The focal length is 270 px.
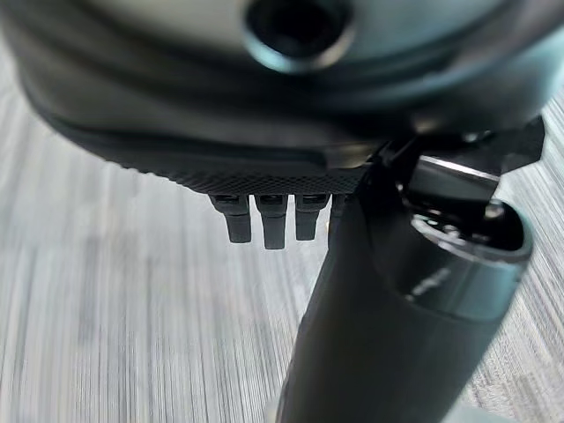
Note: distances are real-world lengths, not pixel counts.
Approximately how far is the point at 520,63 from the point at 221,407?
22.76 inches

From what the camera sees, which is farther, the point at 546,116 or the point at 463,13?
the point at 546,116

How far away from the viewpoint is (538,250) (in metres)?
0.626

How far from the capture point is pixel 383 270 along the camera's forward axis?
0.062 meters

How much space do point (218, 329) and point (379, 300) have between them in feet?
1.664

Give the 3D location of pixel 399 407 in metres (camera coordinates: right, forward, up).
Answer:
(0.027, 0.069, -0.048)

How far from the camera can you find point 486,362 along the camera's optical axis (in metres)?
0.530

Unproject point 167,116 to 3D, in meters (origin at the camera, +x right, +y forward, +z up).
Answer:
(-0.026, 0.056, 0.022)

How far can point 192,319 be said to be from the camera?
50.8cm

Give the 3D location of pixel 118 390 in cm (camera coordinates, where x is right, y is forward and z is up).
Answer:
(-30.7, 46.6, -29.3)

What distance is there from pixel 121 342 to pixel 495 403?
71.2 cm

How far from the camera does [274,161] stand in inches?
2.55

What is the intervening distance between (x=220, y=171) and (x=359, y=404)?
0.244 feet

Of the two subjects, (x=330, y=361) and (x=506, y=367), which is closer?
(x=330, y=361)

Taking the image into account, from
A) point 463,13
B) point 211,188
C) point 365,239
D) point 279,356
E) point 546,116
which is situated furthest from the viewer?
point 546,116

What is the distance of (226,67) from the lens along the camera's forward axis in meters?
0.048

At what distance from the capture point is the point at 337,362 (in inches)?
2.96

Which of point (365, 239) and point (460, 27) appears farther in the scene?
point (365, 239)

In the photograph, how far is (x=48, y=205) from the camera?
21.93 inches

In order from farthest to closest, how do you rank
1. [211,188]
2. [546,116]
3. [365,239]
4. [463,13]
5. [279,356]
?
[546,116] > [279,356] > [211,188] > [365,239] > [463,13]

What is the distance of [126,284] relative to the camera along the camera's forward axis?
51.7cm

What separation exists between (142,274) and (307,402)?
1.755ft

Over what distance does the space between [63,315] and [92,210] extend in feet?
0.680
